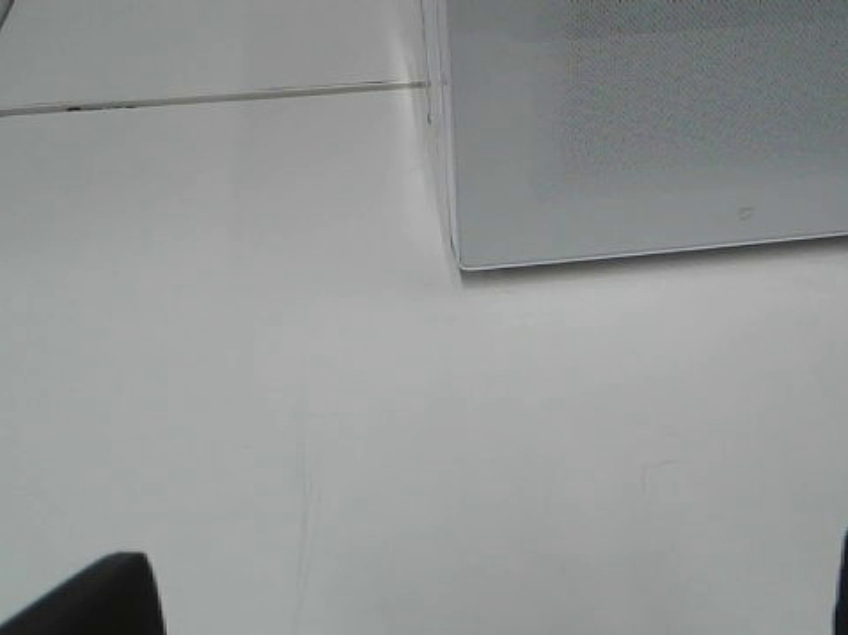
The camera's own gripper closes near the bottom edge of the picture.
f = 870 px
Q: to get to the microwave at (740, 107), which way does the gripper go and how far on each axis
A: right by 13.1 cm, up by 4.5 cm, forward by 39.0 cm
